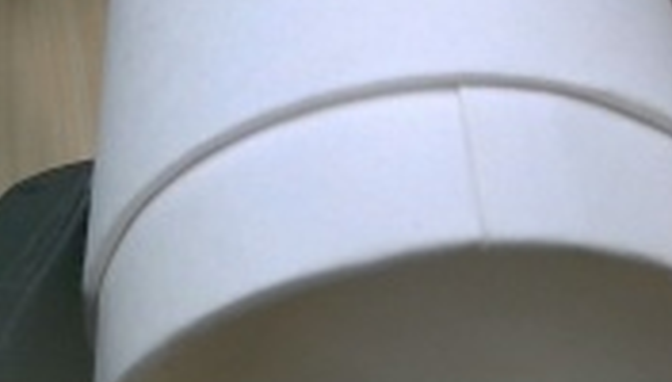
Q1. Please report the distance between the lens and point column 238, row 51. Measure in cm.
A1. 6.6 cm

Q2. Taking depth into account, what's the distance between point column 536, row 5 and point column 143, row 59, in cm?
A2. 3.4 cm

Q3. Estimate how far from the lens point column 253, row 116 is. Measure in cm.
A3. 6.2 cm

Q4. Give me the range from the camera to point column 532, row 234. Measure in cm.
A4. 5.4 cm

